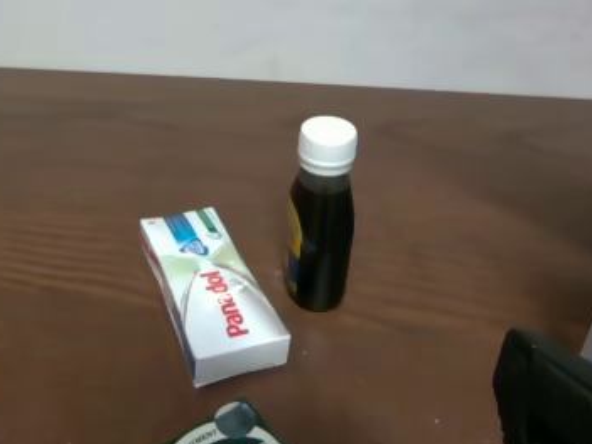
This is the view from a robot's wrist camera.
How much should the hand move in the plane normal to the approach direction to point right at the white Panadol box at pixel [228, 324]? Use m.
0.003 metres right, 0.121 metres down
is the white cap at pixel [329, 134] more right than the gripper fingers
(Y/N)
Y
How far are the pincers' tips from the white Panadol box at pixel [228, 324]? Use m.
0.188 metres
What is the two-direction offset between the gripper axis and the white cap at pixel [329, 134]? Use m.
0.053 metres right, 0.035 metres down
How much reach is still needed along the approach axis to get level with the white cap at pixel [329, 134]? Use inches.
7.3 inches
